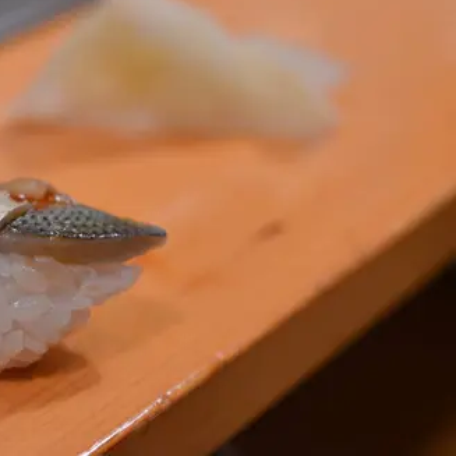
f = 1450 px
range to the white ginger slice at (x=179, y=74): 11.8 in
